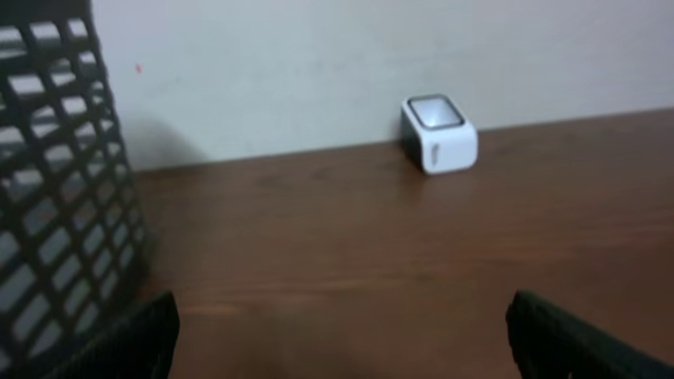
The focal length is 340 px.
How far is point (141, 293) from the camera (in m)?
0.341
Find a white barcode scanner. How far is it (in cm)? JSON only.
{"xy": [438, 131], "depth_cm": 49.6}
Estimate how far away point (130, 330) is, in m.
0.076
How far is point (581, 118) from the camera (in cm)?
67.6
